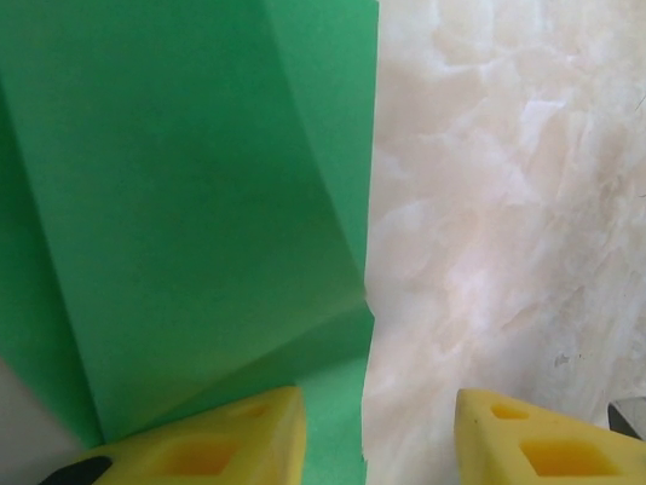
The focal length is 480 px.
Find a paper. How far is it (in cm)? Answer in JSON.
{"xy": [188, 90], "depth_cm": 6.3}
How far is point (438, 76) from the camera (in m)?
0.10
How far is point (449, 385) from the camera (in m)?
0.13
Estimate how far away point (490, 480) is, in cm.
6.7
